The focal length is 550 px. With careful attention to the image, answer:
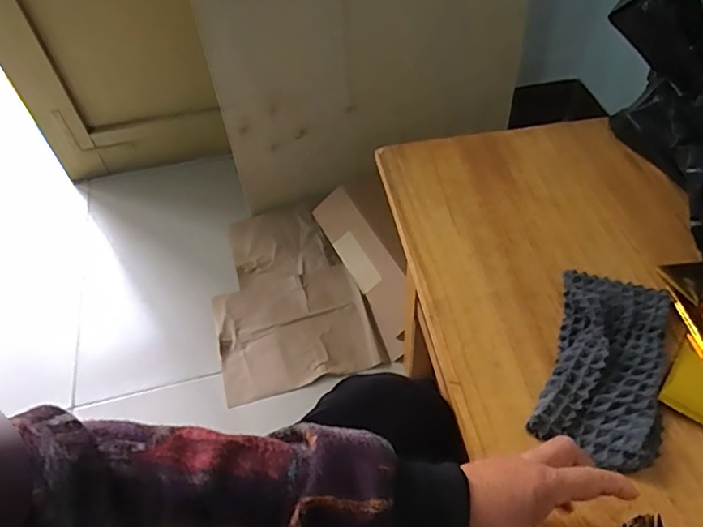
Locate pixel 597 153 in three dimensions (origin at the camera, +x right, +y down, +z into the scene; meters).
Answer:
(0.296, -0.132, 0.636)

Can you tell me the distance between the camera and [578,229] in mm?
565

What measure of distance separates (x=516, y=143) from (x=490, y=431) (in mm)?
374

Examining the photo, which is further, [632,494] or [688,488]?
[688,488]

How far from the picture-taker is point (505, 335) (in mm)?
491

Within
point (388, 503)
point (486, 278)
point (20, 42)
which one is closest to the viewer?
point (388, 503)

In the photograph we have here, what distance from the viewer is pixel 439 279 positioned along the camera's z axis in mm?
531

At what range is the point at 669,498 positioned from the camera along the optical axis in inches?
15.36

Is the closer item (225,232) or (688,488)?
(688,488)

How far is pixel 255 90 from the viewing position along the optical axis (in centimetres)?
107.3

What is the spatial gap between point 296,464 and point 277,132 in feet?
2.922

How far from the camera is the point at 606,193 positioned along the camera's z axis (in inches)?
23.41

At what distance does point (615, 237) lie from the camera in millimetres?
556

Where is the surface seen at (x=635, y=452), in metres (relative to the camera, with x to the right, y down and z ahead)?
(0.220, 0.146, 0.401)

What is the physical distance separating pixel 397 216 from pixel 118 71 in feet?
2.331

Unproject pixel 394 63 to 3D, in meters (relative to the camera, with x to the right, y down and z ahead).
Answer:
(0.088, -0.394, 1.094)

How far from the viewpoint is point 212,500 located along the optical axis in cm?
29.1

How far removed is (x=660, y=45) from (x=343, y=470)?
1.857 feet

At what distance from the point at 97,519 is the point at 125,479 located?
21 mm

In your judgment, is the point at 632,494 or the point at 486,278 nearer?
the point at 632,494

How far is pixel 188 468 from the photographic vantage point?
0.299 meters

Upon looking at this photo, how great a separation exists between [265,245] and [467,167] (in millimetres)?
612

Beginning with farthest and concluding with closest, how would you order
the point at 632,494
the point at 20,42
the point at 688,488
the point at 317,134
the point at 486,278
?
the point at 317,134, the point at 20,42, the point at 486,278, the point at 688,488, the point at 632,494
